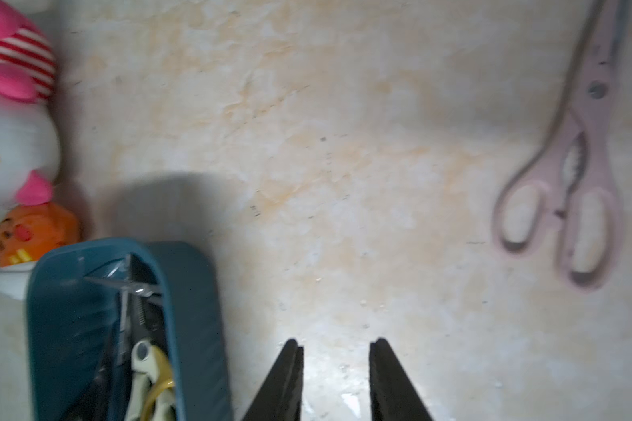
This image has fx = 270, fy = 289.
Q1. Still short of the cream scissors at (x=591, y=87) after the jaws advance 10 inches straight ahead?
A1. No

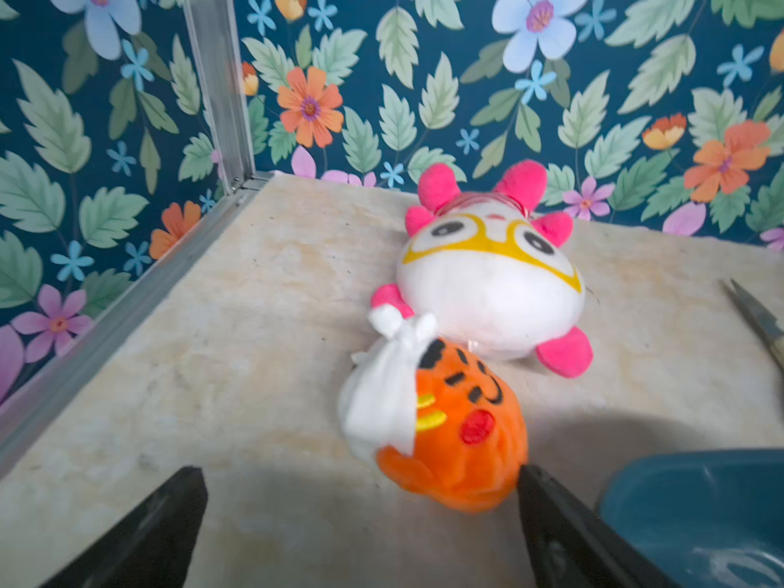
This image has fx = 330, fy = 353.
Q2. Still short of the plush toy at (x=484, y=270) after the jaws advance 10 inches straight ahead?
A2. No

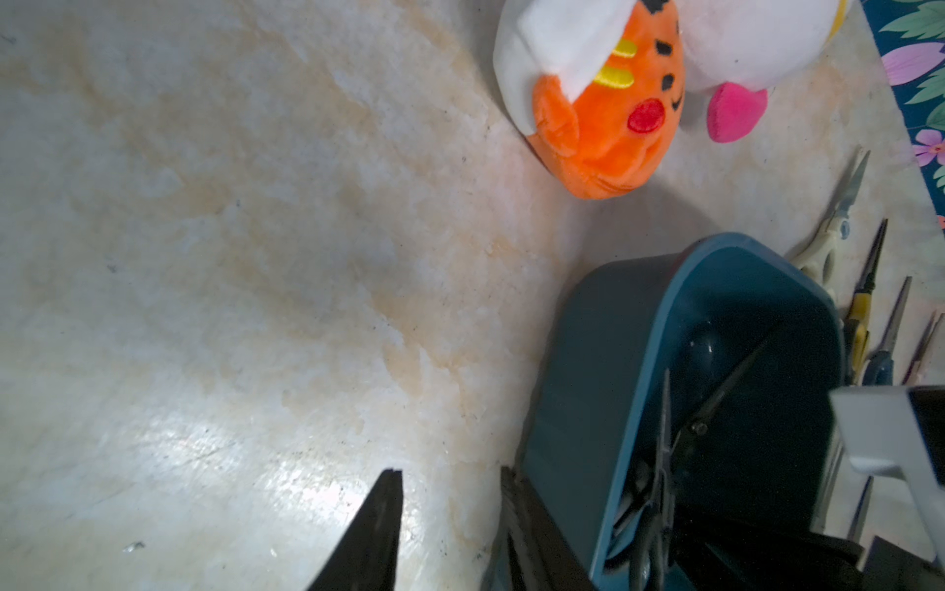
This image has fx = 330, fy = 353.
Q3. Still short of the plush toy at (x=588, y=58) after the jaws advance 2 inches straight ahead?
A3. Yes

